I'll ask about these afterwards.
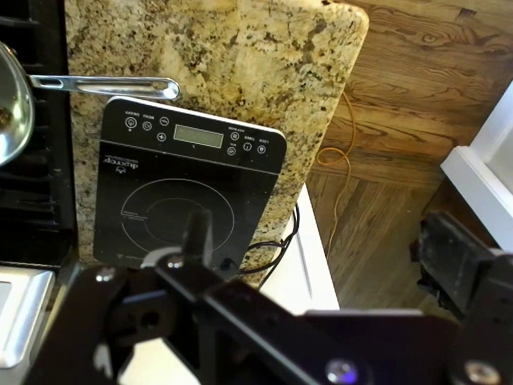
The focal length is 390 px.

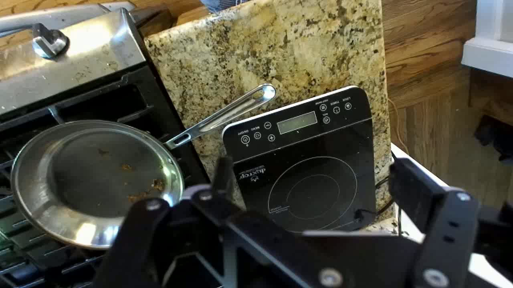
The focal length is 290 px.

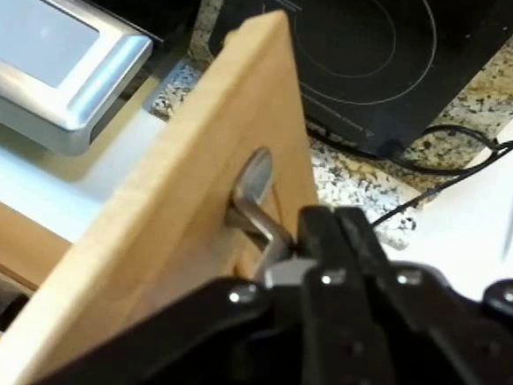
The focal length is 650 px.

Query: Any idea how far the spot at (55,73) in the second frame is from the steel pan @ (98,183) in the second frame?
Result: Approx. 206 mm.
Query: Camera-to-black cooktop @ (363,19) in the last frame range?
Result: Approx. 728 mm.
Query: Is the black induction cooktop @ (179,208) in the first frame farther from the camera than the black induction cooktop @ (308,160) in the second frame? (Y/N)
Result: Y.
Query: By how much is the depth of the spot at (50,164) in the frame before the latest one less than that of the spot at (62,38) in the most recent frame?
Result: 257 mm.
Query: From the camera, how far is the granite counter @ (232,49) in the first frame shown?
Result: Approx. 581 mm.
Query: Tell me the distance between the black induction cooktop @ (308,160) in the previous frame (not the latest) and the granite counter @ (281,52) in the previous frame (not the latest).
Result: Approx. 215 mm.
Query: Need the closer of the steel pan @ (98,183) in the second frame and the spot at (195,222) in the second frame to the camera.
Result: The spot at (195,222) in the second frame.
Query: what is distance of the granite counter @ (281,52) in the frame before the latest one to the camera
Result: Approx. 540 mm.
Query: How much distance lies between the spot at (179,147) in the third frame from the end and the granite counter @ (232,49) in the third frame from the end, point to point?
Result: Approx. 169 mm.
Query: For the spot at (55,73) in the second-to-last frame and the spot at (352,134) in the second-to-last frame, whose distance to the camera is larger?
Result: The spot at (352,134) in the second-to-last frame.
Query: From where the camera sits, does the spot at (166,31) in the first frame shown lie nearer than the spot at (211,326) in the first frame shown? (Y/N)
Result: N.
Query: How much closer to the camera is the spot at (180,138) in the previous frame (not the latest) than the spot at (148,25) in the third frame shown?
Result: 336 mm.
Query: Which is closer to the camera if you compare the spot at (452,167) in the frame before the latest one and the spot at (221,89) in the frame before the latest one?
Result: The spot at (221,89) in the frame before the latest one.
